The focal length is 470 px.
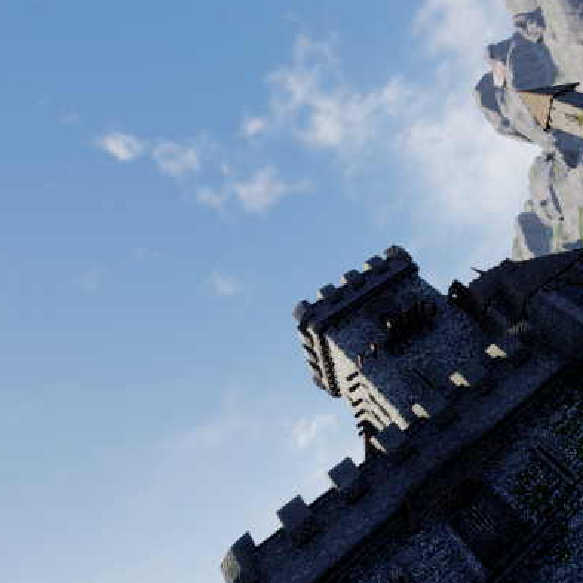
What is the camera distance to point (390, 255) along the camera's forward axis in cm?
4204

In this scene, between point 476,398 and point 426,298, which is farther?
point 426,298

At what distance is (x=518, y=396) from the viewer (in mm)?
25181

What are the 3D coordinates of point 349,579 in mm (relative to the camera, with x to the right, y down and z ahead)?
(2804, 12704, 21877)

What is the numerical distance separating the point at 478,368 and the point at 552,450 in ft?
17.6

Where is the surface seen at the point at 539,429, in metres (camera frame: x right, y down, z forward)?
(13.20, 7.20, 24.20)

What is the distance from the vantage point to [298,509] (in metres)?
23.6

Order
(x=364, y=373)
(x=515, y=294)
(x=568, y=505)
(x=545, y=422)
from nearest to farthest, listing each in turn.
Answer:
(x=568, y=505), (x=545, y=422), (x=515, y=294), (x=364, y=373)

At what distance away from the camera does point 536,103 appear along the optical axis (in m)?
48.1

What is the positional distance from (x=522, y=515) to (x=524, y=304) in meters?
13.0

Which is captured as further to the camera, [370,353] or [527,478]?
[370,353]

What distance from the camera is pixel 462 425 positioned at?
24903 millimetres

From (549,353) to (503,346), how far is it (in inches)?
105

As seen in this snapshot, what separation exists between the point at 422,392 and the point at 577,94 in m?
36.9

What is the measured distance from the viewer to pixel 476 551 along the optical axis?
71.4ft

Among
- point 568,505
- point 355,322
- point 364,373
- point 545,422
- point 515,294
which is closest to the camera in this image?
point 568,505

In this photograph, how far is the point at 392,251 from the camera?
138ft

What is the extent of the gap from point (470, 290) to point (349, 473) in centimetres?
1972

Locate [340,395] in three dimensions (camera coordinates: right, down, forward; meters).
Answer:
(4.95, 9.46, 44.43)

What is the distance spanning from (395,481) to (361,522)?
2.53 meters

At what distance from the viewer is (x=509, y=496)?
880 inches

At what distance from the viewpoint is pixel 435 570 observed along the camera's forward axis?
70.1 ft
